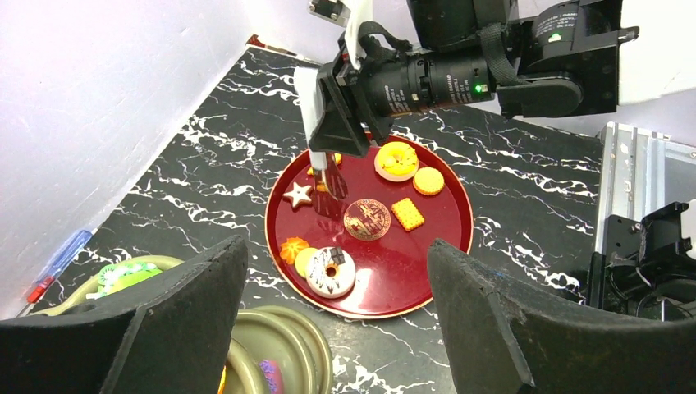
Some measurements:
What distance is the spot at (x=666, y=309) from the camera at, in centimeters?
About 44.7 centimeters.
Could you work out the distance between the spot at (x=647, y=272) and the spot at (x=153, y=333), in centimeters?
About 50.9 centimeters apart.
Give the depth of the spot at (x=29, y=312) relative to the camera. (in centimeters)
The spot at (x=29, y=312) sits about 49.9 centimeters away.
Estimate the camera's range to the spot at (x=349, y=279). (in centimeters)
Depth: 46.8 centimeters.
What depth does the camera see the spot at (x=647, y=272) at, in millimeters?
Somewhere near 399 millimeters.
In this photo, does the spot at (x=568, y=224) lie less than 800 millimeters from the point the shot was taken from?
Yep.
